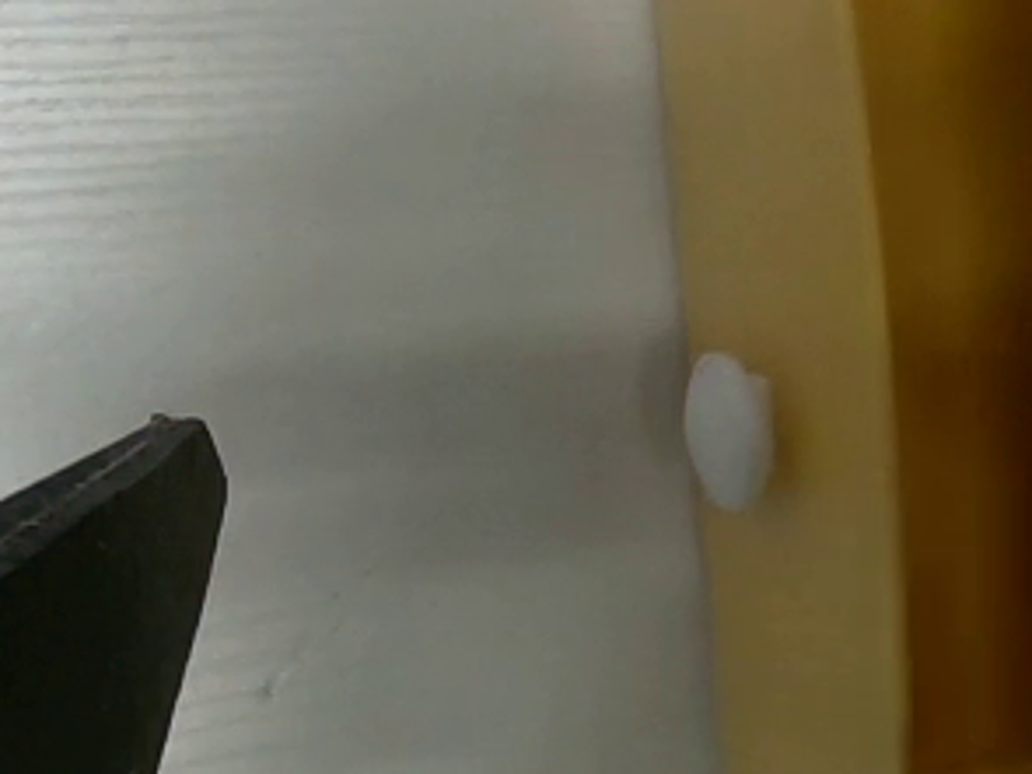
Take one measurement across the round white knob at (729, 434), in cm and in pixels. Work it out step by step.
True size ≈ 2.1 cm
Endpoints: (729, 355), (729, 509)
Size in the image = 509 - 355 = 154 px
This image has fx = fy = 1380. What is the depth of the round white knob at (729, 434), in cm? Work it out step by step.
Distance = focal length × true size / size in the image = 1380 × 2.1 / 154 = 18.8 cm
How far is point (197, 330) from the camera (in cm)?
20.3
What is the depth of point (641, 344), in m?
0.220
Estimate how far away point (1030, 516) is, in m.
0.233
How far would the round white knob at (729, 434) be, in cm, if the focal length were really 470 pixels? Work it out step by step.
Distance = focal length × true size / size in the image = 470 × 2.1 / 154 = 6.4 cm
